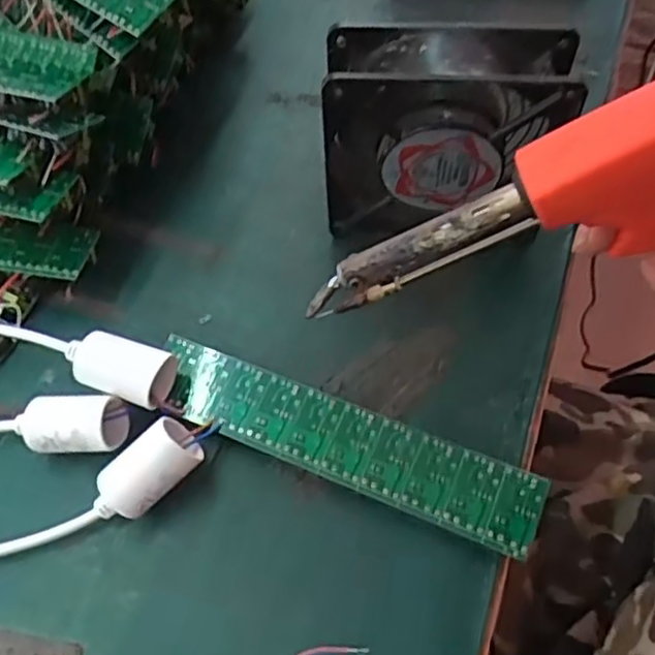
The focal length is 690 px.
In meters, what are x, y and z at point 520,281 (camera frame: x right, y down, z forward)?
(0.111, -0.027, 0.401)

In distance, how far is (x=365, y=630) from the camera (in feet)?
1.04

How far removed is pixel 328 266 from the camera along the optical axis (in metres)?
0.40

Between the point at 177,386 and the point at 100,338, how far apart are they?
1.79 inches

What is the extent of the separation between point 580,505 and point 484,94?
0.29 m

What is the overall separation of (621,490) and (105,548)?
0.33 metres

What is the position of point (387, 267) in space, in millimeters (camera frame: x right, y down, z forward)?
(25, -25, 286)

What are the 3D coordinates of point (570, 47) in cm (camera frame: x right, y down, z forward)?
(11.7, -13.4, 33.3)

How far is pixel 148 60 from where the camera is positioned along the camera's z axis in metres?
0.42

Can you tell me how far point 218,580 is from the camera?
0.33 metres

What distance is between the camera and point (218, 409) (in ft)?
1.15

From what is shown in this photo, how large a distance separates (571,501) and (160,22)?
1.294 feet

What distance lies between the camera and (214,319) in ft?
1.30

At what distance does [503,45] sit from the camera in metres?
0.33

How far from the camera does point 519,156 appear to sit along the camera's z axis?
0.26 m

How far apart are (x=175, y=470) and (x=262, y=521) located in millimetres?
52

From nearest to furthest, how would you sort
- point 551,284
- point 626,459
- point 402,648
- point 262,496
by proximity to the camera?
1. point 402,648
2. point 262,496
3. point 551,284
4. point 626,459

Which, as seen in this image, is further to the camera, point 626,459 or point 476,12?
point 476,12

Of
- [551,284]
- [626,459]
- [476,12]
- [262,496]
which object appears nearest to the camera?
[262,496]

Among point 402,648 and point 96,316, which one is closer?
point 402,648

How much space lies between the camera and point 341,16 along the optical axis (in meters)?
0.53

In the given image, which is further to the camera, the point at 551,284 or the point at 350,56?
the point at 551,284

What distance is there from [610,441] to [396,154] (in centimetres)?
27.4
